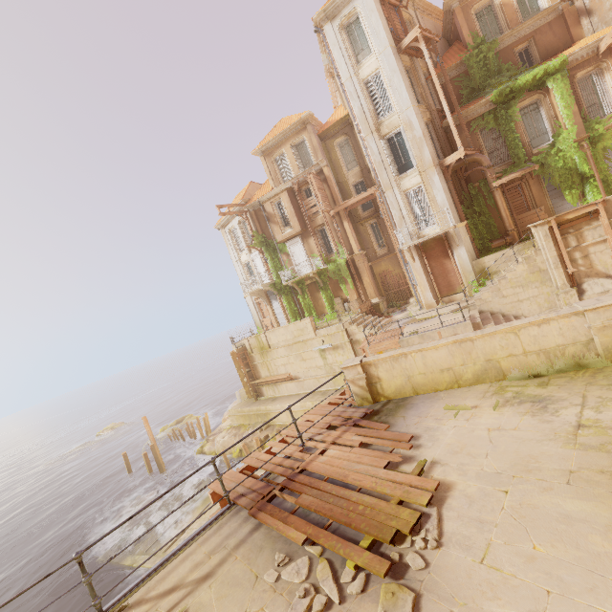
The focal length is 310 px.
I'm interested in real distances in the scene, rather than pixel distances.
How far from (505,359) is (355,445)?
147 inches

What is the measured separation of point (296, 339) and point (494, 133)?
19354mm

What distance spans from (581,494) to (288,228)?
27.0 metres

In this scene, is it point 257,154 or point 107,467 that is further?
point 107,467

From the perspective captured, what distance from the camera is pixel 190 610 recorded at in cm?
396

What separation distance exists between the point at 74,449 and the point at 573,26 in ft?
254

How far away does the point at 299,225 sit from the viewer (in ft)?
90.2

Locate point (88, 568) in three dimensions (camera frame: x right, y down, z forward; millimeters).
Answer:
(-13686, 16513, 19250)

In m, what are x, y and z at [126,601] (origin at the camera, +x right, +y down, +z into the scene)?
(-2.66, 4.38, 4.54)

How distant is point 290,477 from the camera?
591 cm

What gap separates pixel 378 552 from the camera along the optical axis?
12.4 ft

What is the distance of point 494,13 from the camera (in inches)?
803

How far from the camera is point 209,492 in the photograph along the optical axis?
258 inches

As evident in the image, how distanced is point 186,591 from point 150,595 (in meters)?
0.67

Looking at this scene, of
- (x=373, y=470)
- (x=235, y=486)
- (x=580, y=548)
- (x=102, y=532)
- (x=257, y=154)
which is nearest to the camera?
(x=580, y=548)

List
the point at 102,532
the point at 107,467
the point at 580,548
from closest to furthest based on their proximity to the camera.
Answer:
1. the point at 580,548
2. the point at 102,532
3. the point at 107,467

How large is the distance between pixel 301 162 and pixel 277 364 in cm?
1790

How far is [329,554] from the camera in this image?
4012mm

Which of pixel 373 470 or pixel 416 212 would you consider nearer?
pixel 373 470

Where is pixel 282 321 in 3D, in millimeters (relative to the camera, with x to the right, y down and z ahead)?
(-2409, 1623, 31469)

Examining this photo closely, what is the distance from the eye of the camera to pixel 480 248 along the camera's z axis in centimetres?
1964

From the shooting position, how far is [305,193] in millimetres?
27703

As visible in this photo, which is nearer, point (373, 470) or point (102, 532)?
point (373, 470)
